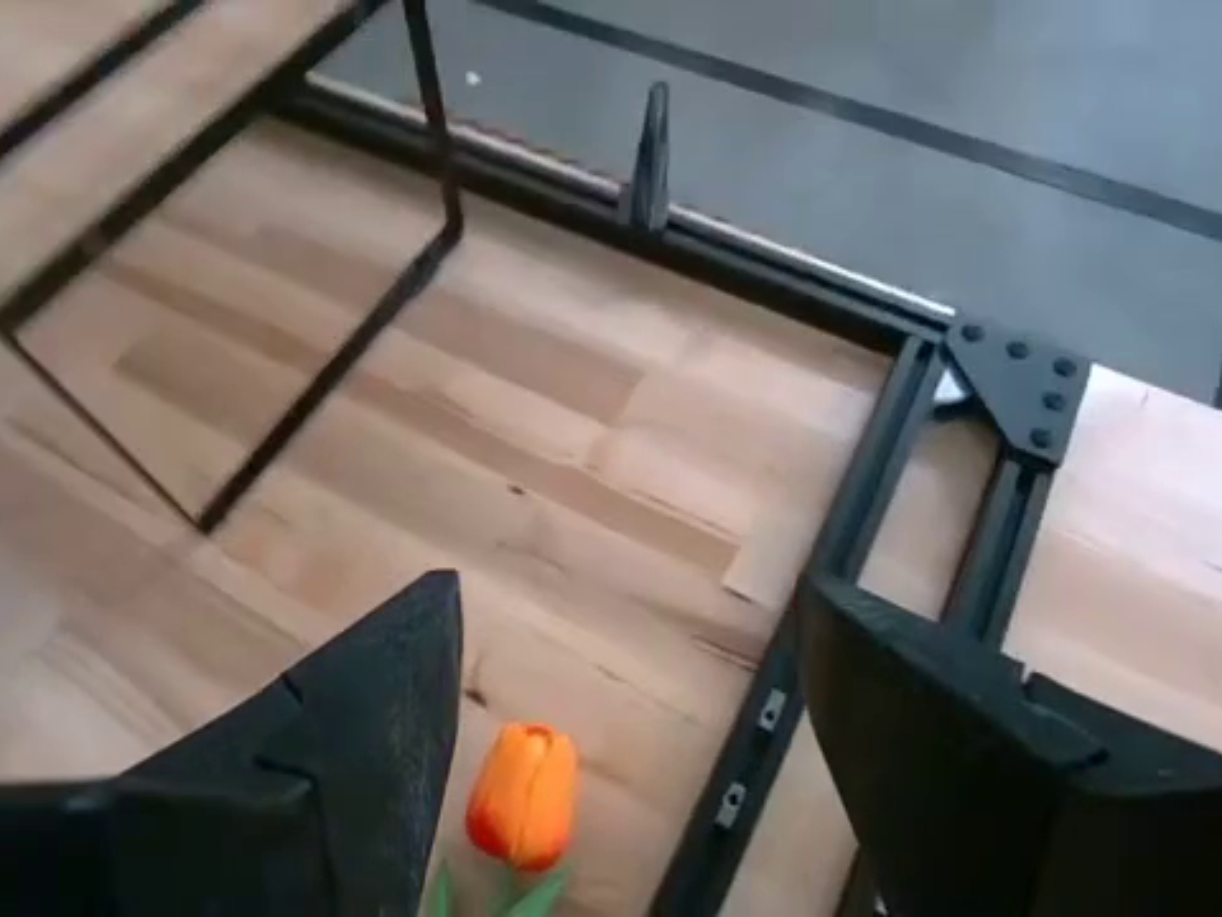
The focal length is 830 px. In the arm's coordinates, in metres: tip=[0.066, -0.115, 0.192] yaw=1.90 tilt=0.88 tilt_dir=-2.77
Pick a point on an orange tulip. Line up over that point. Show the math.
Orange tulip: pixel (523, 793)
Spot straight below the gripper: (627, 805)
Gap right in the image ≈ -0.034 m
Gap up in the image ≈ 0.000 m
Image right, in the arm's axes = (cos(yaw), sin(yaw)) = (cos(1.90), sin(1.90)) = (-0.323, 0.946)
Image up, in the arm's axes = (-sin(yaw), cos(yaw)) = (-0.946, -0.323)
Move = gap right × image right + gap up × image up = -0.034 × (-0.323, 0.946) + 0.000 × (-0.946, -0.323) = (0.011, -0.032) m
Target = tip + move = (0.066, -0.115) + (0.011, -0.032) = (0.077, -0.147) m
Length of the move = √(0.011² + (-0.032)²) = 0.034 m
Lined up to begin with (within 0.02 m)? 0.034 ≥ 0.02, so no
